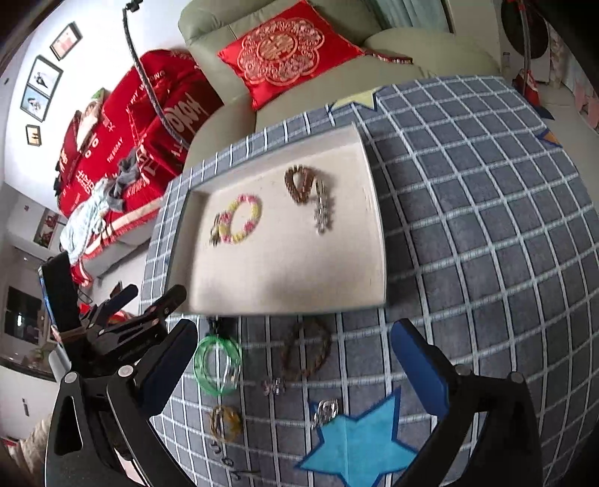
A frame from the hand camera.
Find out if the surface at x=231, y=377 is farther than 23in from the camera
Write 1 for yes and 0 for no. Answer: 0
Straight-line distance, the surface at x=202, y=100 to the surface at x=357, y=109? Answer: Approximately 42.1in.
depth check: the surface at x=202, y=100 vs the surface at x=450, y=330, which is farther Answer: The more distant is the surface at x=202, y=100.
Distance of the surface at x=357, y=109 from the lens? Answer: The camera is 11.3in from the surface at x=357, y=109.
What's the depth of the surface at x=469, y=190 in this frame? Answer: The surface at x=469, y=190 sits about 6.9in away.
